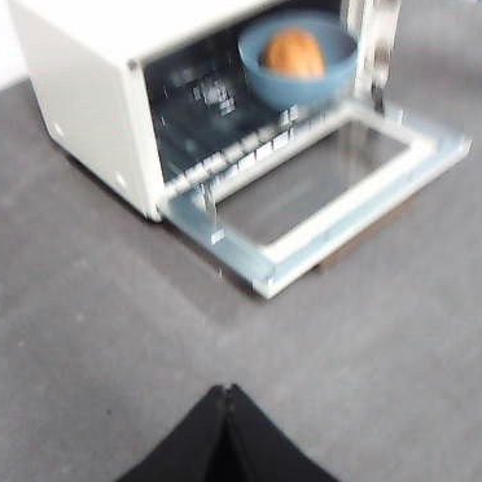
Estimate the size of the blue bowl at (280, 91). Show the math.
True size ≈ 12.3 cm
Endpoints: (244, 67), (355, 48)
Size in the image = sqrt((355 - 244)^2 + (67 - 48)^2) = 113 px
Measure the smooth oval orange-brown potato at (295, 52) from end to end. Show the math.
True size ≈ 5.9 cm
Endpoints: (264, 52), (320, 52)
Size in the image = 320 - 264 = 56 px
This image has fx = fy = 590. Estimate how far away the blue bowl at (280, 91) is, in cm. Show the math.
Distance from the camera = focal length * true size / size in the image = 590 * 12.3 / 113 = 64.2 cm
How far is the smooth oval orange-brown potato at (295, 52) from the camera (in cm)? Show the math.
Distance from the camera = focal length * true size / size in the image = 590 * 5.9 / 56 = 62.2 cm
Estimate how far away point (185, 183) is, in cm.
59.1
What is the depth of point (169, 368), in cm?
50.3
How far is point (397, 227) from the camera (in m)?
0.59
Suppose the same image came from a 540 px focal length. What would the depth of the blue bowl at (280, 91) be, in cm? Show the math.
Distance from the camera = focal length * true size / size in the image = 540 * 12.3 / 113 = 58.8 cm
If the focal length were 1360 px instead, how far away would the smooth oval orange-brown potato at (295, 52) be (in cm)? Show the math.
Distance from the camera = focal length * true size / size in the image = 1360 * 5.9 / 56 = 143.3 cm
